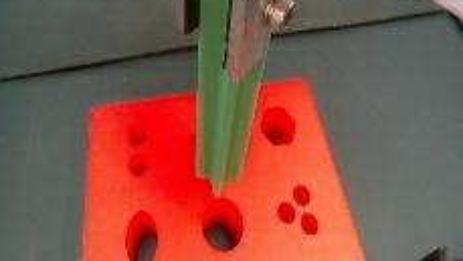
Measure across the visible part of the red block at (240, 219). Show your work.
Physical size ≈ 22.9 cm
Edge pixels: (85, 219), (350, 219)
Size in the image = 350 − 85 = 265 px
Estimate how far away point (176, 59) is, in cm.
41.8
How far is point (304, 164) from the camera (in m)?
0.296
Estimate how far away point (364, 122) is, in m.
0.378
